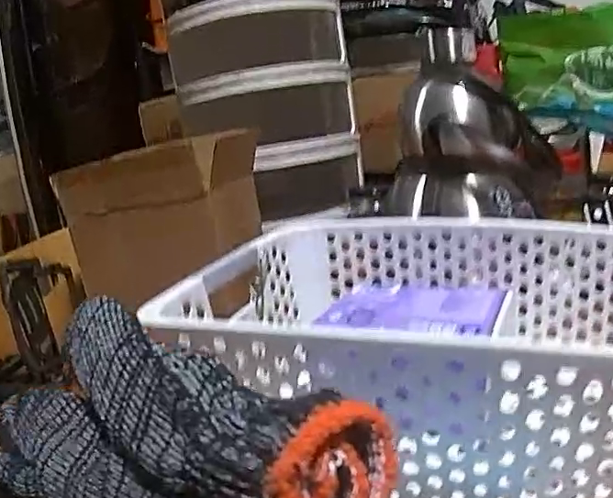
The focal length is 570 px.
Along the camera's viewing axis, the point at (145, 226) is 24 inches out.
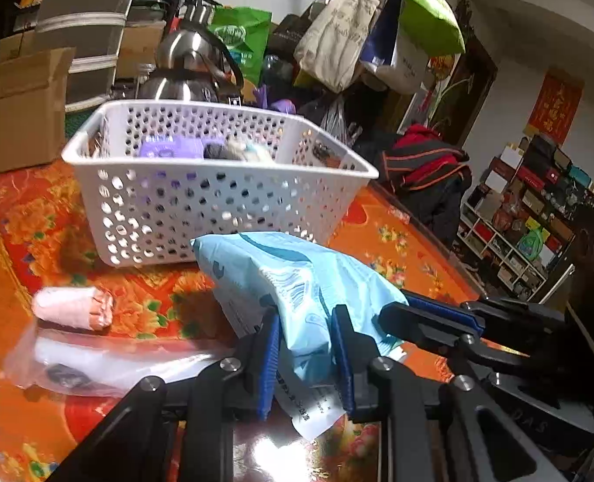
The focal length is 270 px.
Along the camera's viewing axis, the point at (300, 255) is 6 inches out.
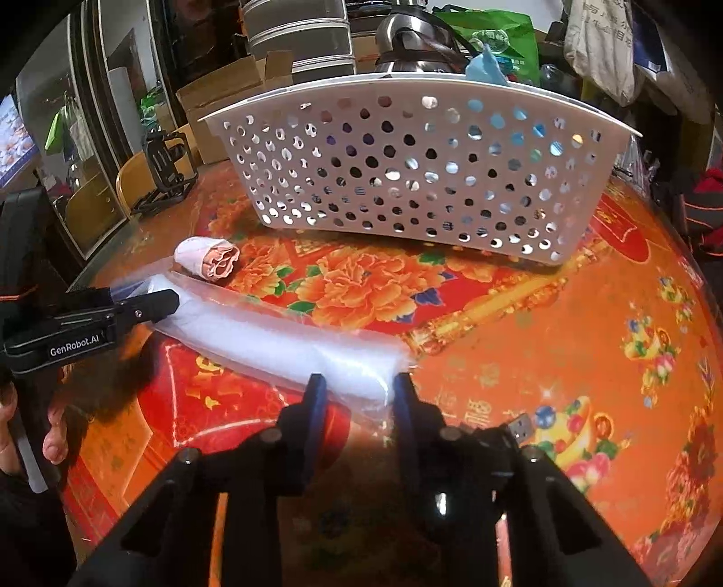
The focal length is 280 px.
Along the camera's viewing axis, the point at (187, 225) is 12 inches out.
